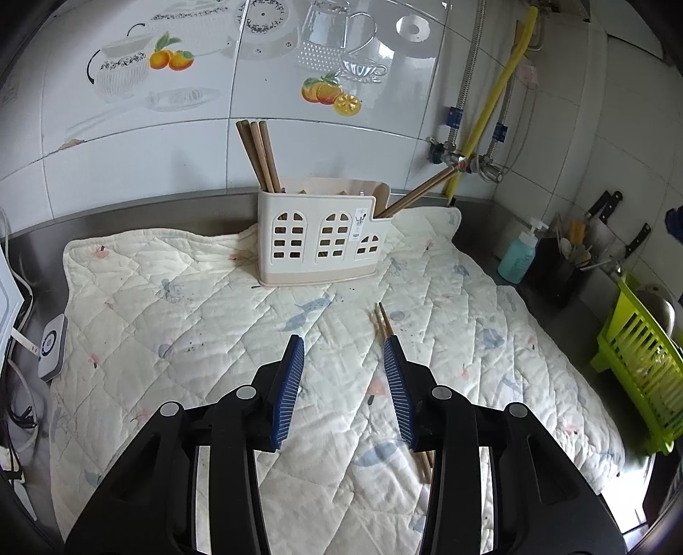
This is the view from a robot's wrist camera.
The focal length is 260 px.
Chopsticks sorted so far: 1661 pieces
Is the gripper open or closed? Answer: It is open.
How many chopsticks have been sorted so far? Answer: So far, 1661 pieces have been sorted.
Quick one: the cream utensil caddy at column 324, row 240 or the spot at column 310, row 446, which is farther out from the camera? Answer: the cream utensil caddy at column 324, row 240
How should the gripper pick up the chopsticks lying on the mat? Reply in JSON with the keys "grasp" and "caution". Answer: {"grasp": "close the jaws across the thin sticks near their middle", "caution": "keep the fingertips low without snagging the quilted fabric"}
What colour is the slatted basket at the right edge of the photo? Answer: The basket is bright green.
